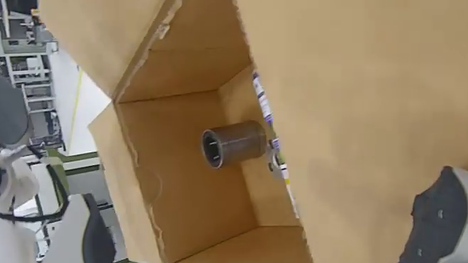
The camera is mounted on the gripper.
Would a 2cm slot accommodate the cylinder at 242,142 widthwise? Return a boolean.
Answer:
False
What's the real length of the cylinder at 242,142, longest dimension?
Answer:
8.2cm.
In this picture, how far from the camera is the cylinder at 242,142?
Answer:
41.8cm.
